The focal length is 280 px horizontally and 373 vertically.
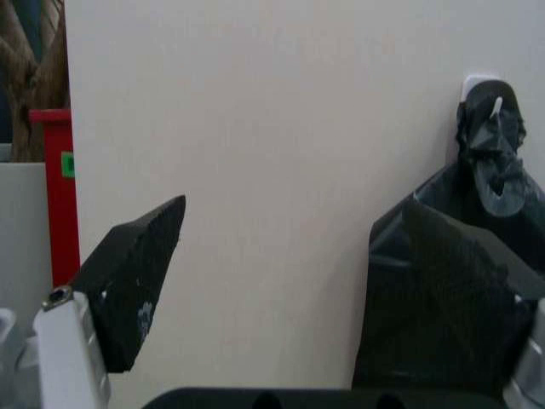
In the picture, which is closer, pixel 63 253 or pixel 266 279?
pixel 266 279

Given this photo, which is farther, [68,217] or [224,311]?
[68,217]

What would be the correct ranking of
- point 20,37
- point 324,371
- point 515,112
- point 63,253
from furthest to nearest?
point 20,37, point 63,253, point 324,371, point 515,112

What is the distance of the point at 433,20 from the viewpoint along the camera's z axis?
37.5cm

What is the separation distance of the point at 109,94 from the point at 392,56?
406 millimetres

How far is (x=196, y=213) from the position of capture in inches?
16.72

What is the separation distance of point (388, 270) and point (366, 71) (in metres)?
0.208

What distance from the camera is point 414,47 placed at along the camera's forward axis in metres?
0.381

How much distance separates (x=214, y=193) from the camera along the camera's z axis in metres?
0.419

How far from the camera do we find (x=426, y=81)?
38.7cm

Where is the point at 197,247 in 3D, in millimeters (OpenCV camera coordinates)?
(-115, 48, 433)

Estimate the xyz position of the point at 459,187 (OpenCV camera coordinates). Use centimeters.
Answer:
(25.2, -1.9, 36.6)

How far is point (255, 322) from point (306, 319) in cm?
8.3

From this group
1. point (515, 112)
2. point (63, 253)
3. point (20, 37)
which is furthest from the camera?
point (20, 37)

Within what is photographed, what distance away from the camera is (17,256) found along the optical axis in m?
0.620

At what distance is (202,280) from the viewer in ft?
1.446

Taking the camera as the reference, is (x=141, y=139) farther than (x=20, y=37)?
No

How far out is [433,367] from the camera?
0.388 metres

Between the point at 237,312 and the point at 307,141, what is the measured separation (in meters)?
0.231

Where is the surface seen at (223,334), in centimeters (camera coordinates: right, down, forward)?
(-7.7, 15.7, 45.3)

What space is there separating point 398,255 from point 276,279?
181 millimetres

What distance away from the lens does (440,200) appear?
0.366m

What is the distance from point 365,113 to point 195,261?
0.306 meters
